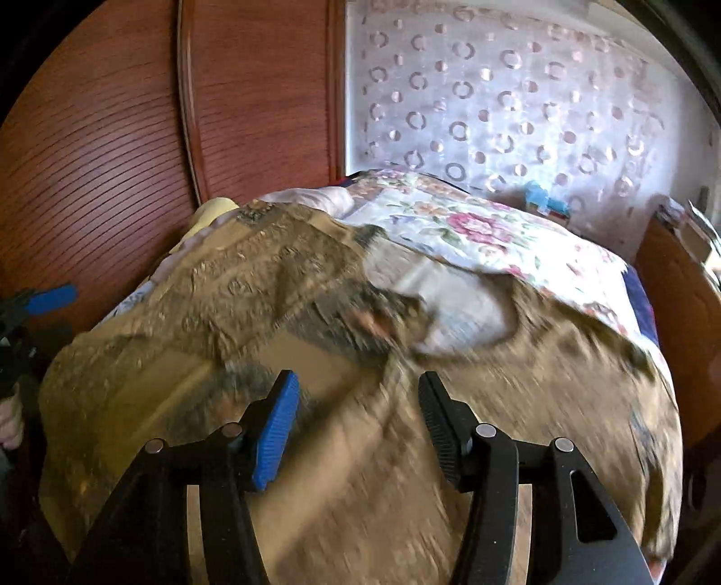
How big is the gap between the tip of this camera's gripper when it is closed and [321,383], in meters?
0.027

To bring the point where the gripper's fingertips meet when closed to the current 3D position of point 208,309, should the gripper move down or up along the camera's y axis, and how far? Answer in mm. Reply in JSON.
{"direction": "up", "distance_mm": 36}

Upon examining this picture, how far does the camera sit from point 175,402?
133 millimetres

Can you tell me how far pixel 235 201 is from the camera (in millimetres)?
822

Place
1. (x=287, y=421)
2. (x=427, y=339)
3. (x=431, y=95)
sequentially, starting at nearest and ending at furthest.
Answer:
(x=287, y=421), (x=427, y=339), (x=431, y=95)

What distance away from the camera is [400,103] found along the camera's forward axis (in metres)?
1.592

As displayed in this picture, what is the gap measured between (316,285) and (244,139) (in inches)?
32.46

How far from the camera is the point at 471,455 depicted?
0.214 ft

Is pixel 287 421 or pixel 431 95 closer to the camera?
pixel 287 421

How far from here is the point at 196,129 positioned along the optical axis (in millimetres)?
571

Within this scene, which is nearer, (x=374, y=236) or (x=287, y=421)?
(x=287, y=421)

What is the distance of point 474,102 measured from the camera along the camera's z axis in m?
1.344

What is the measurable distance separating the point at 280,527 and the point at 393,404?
0.078 m

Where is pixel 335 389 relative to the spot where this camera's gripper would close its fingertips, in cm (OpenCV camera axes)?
(-1.3, 0.6, 1.3)

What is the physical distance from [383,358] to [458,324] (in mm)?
61

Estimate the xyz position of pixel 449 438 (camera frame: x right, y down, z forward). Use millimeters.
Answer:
(26, 38, 72)

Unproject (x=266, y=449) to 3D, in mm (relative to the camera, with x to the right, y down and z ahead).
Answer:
(-27, 40, 70)

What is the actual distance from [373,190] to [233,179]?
1.847 ft

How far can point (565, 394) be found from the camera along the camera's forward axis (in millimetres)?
132

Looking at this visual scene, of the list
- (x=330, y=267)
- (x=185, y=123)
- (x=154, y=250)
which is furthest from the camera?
(x=154, y=250)

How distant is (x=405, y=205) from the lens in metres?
1.010

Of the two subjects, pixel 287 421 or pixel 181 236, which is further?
pixel 181 236

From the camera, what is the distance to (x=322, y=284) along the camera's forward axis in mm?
208

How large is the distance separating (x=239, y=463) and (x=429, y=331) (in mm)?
136

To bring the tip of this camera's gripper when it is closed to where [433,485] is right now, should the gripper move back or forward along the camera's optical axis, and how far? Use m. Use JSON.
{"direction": "back", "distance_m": 0.025}

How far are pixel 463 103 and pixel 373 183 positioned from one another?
1.054 metres

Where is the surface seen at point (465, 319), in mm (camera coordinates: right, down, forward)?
(73, 7, 184)
